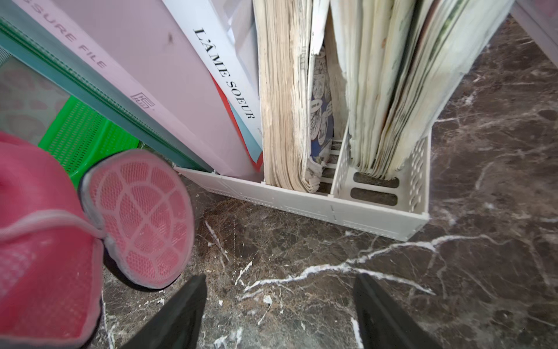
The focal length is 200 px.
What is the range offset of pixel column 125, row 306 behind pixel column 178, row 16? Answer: 18.3 cm
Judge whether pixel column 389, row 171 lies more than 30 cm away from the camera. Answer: no
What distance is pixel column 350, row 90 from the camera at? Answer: 17.1 cm
